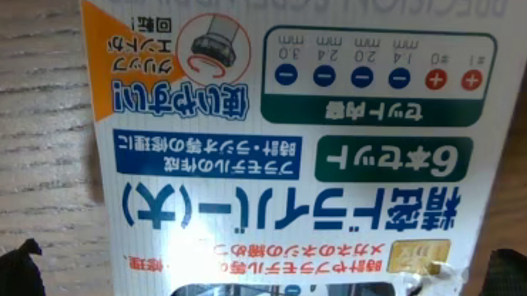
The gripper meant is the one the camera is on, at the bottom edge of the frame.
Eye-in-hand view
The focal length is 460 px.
Does the ray from the fingers go within 3 centimeters of the box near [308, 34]? no
